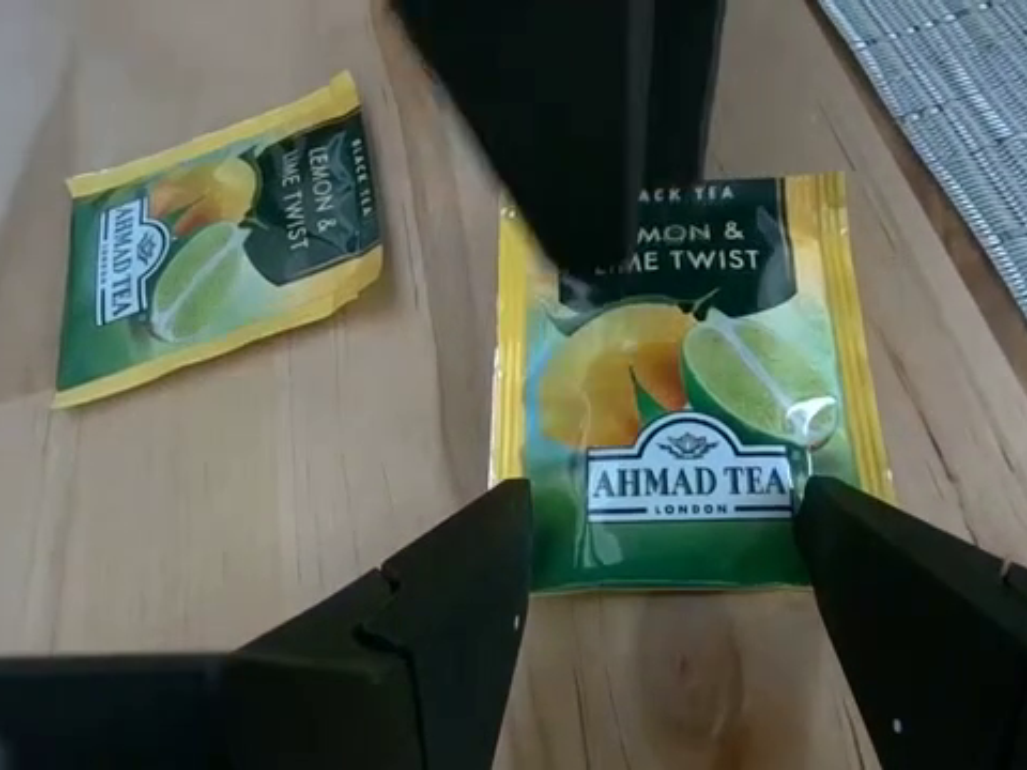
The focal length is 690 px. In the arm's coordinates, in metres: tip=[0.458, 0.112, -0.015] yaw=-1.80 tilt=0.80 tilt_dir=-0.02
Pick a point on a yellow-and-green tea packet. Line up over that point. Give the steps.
Yellow-and-green tea packet: at (685, 392)
Going straight down, the gripper lands at: (682, 504)
Gap right in the picture ≈ 0.001 m
Gap up in the picture ≈ 0.018 m
Picture right, in the arm's axes = (cos(yaw), sin(yaw)) = (cos(-1.80), sin(-1.80)) = (-0.227, -0.974)
Picture up, in the arm's axes = (-sin(yaw), cos(yaw)) = (0.974, -0.227)
Move = gap right × picture right + gap up × picture up = 0.001 × (-0.227, -0.974) + 0.018 × (0.974, -0.227) = (0.017, -0.005) m
Goal = tip + move = (0.458, 0.112) + (0.017, -0.005) = (0.475, 0.107) m
Length of the move = √(0.017² + (-0.005)²) = 0.018 m
Already lined up (within 0.02 m)? 0.018 < 0.02, so yes
